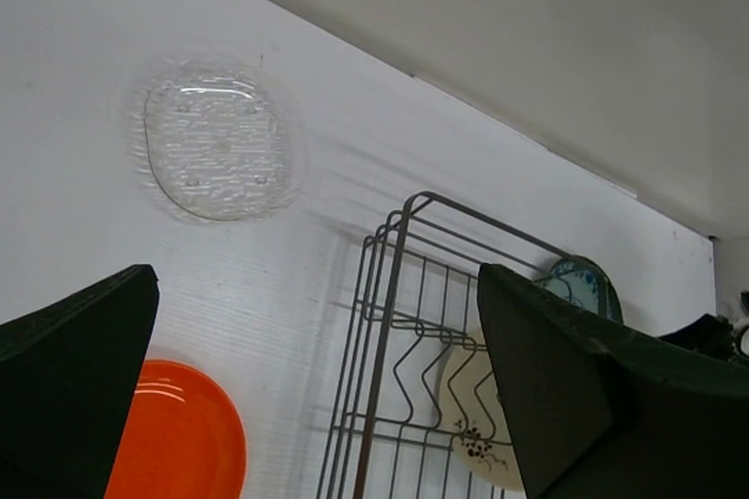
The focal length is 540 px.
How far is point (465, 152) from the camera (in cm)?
62.8
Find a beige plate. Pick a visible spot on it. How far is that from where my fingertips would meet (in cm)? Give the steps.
Where the fingertips would meet: at (312, 275), depth ≈ 14.9 cm
Beige plate: at (466, 391), depth ≈ 53.1 cm
Forward = object depth - fingertip depth = 53.1 - 14.9 = 38.2 cm
Right of the fingertips ≈ 13.6 cm
Down from the fingertips ≈ 15.6 cm
Distance = sqrt(forward^2 + right^2 + down^2) = sqrt(38.2^2 + 13.6^2 + 15.6^2) = 43.4 cm
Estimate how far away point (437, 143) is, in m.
0.609
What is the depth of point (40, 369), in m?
0.092
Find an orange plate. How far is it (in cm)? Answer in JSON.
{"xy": [178, 472], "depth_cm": 39.9}
